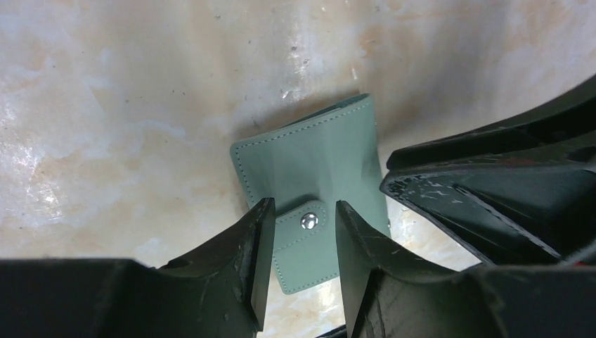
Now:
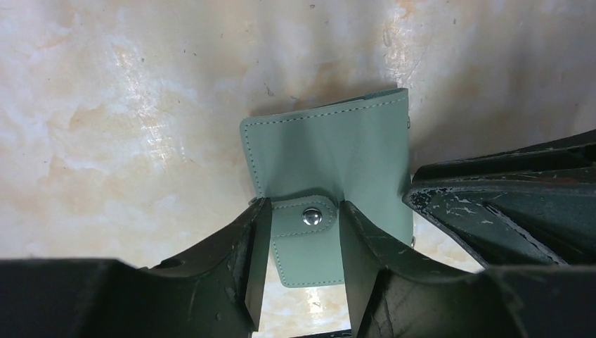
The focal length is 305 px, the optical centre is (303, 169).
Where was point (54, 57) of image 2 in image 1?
[16, 103]
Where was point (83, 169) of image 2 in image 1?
[48, 224]
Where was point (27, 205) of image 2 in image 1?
out of view
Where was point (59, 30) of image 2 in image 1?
[25, 74]
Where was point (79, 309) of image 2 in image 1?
on the gripper
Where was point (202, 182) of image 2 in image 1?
[189, 219]
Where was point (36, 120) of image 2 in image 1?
out of view
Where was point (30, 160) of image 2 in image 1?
out of view
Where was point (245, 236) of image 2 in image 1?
on the gripper
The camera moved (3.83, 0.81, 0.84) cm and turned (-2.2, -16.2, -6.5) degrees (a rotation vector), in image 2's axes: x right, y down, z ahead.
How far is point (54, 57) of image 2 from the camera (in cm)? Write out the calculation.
In image 1: (16, 103)
Lens distortion: small
Without the rotation = (16, 103) rotated by (2.2, 16.2, 6.5) degrees = (153, 81)
Disparity in x = 153 - 54 = 99 px
Pixels from centre = 153 - 303 = -150 px
Depth = (focal length * move right - pixels from centre * move ahead) / disparity = (305 * 3.83 - (-150) * 0.84) / 99 = (1168.15 - (-126)) / 99 = 1294.15 / 99 = 13.1 cm
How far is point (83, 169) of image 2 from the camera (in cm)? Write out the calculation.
In image 1: (48, 224)
Lens distortion: small
Without the rotation = (48, 224) rotated by (2.2, 16.2, 6.5) degrees = (167, 184)
Disparity in x = 167 - 83 = 84 px
Pixels from centre = 167 - 303 = -136 px
Depth = (focal length * move right - pixels from centre * move ahead) / disparity = (305 * 3.83 - (-136) * 0.84) / 84 = (1168.15 - (-114.24)) / 84 = 1282.39 / 84 = 15.3 cm
